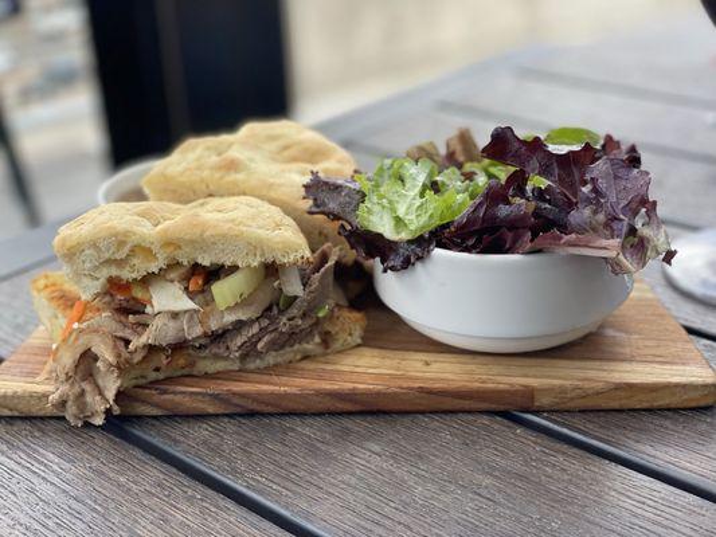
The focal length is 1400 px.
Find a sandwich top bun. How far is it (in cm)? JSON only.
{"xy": [176, 239], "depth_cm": 58.2}
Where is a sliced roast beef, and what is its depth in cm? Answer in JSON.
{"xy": [282, 321], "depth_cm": 59.7}
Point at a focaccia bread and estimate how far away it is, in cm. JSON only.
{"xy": [155, 359], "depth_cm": 59.3}
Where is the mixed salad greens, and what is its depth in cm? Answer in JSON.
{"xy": [501, 202], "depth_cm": 57.5}
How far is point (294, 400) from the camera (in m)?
0.582
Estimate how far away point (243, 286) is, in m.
0.592
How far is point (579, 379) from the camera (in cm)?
58.1
